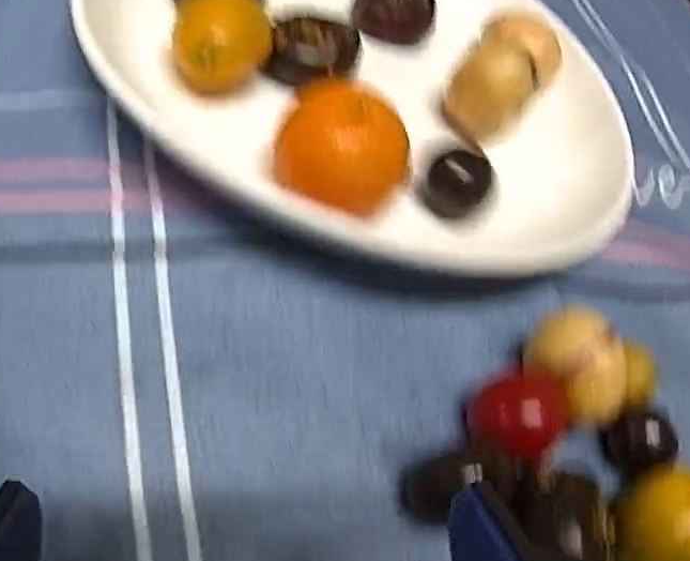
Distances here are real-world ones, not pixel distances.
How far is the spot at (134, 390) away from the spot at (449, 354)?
Approximately 10.7 centimetres.
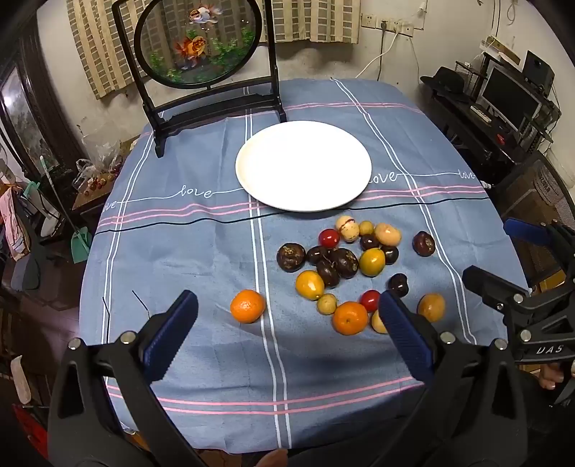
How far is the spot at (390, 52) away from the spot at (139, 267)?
Approximately 148.5 centimetres.
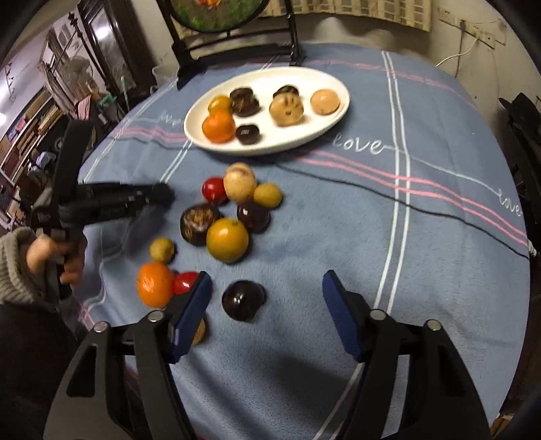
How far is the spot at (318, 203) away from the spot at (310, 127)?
Approximately 12.1 centimetres.
